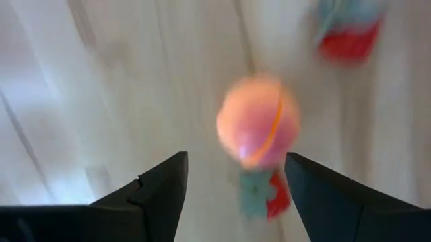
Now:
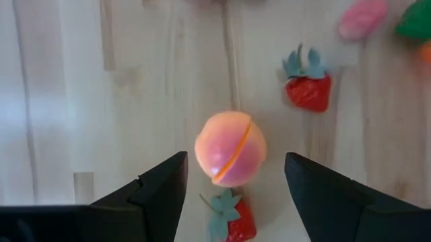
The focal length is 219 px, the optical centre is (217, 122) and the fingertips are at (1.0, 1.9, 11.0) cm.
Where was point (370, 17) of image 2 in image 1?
out of view
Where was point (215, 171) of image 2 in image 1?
[244, 152]
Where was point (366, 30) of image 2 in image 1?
out of view
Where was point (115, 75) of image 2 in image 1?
[101, 54]
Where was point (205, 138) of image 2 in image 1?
[227, 116]
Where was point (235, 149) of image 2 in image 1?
[266, 130]
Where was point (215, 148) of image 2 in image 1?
[241, 128]
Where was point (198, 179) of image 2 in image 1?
[223, 159]
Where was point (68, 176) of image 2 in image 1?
[78, 170]
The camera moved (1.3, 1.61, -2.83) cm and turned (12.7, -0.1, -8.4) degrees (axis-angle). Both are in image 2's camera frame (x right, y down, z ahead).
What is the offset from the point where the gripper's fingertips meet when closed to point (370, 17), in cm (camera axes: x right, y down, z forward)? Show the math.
In image 1: out of view, so can't triangulate
Depth by eye ≈ 15.4 cm
Right of the camera ≈ 10.9 cm
Down from the camera ≈ -7.6 cm
Offset = (right, down, depth) - fingertips = (10.9, -7.6, 15.4) - (1.0, 1.9, 11.0) = (9.9, -9.5, 4.4) cm
Is that point where the fingertips would close? no
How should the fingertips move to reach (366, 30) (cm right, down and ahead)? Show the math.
In image 1: out of view, so can't triangulate
Depth by eye ≈ 16.1 cm
Right of the camera ≈ 11.1 cm
Down from the camera ≈ -6.9 cm
Offset = (right, down, depth) - fingertips = (11.1, -6.9, 16.1) - (1.0, 1.9, 11.0) = (10.1, -8.8, 5.1) cm
Is that point where the fingertips would close? no
